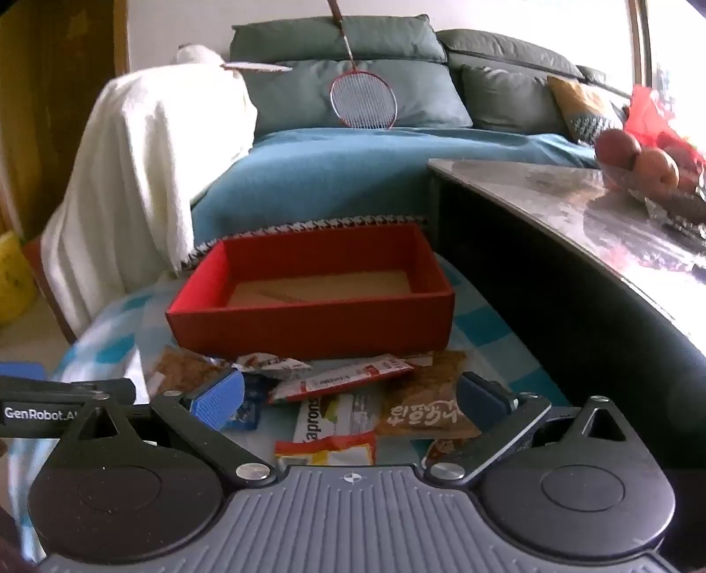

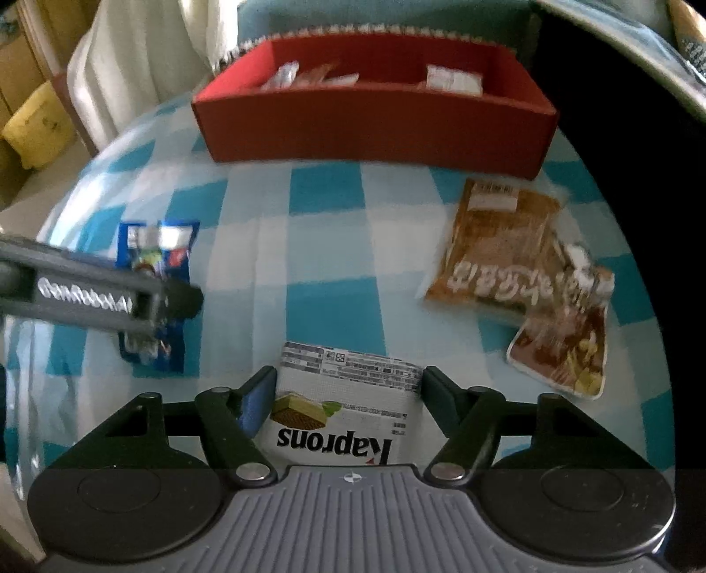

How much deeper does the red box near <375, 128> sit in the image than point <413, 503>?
181 mm

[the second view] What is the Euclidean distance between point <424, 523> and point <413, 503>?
5 mm

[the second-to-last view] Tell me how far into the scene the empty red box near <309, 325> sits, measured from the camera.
301 mm

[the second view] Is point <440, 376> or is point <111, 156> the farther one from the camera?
point <111, 156>

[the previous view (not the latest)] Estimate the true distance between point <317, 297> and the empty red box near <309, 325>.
121 mm

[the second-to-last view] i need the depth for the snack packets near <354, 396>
267 mm

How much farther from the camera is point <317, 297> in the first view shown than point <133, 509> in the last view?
381 mm

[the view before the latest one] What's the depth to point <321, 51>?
847 mm

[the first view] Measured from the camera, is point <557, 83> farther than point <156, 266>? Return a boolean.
true

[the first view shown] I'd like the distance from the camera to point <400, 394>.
261 mm

